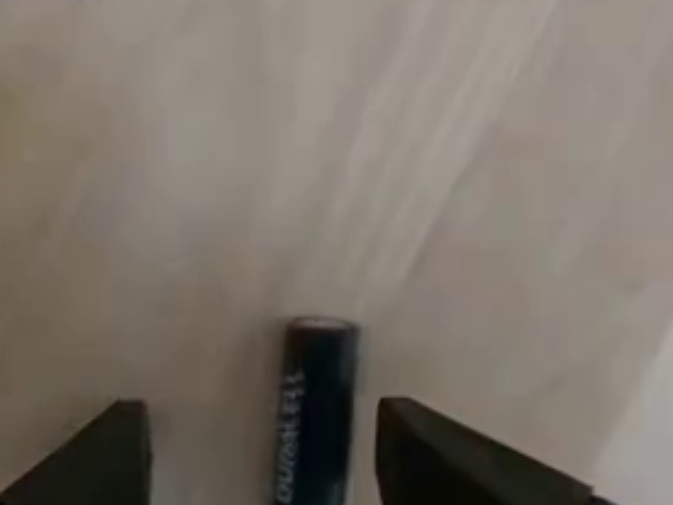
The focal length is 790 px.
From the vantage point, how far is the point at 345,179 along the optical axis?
10.0 centimetres

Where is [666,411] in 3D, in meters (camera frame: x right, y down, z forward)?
(0.048, 0.024, 0.127)

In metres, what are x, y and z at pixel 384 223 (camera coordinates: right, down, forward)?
(0.005, -0.004, 0.103)

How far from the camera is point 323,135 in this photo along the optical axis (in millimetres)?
98

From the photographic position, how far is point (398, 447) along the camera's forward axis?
0.097 meters

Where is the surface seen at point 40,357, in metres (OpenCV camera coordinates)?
(-0.034, 0.012, 0.087)

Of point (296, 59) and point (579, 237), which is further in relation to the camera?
point (579, 237)

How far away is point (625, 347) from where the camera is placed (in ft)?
0.402

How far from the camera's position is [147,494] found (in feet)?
0.306

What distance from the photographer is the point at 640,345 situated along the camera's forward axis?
123 millimetres

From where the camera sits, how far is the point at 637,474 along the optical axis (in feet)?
0.416

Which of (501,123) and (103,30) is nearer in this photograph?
(103,30)

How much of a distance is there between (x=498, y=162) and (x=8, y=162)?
62 mm

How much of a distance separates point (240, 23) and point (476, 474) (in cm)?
5.6

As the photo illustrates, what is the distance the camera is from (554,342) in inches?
4.61

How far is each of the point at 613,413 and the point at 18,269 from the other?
87 mm

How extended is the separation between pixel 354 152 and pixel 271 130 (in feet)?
0.037

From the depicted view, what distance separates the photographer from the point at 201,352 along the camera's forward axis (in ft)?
0.312

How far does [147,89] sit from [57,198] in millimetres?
16

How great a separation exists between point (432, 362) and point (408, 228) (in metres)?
0.019
